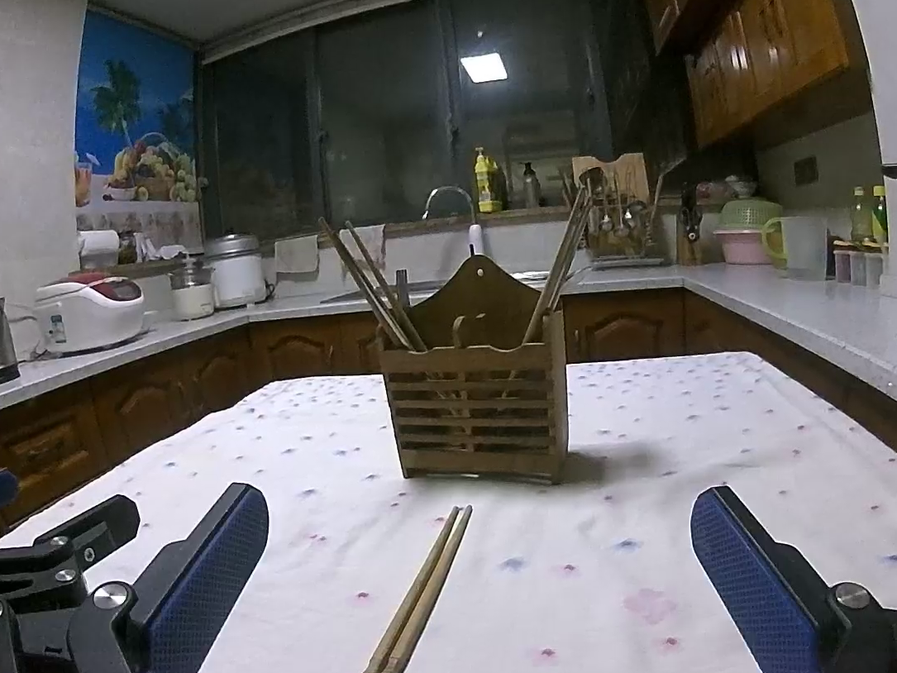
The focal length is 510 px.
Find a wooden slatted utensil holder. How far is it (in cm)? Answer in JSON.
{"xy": [481, 401], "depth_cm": 40.7}
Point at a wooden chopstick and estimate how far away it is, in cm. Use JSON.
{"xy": [398, 659], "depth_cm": 21.9}
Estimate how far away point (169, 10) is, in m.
1.720
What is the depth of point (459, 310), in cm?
46.3
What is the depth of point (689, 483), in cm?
36.0
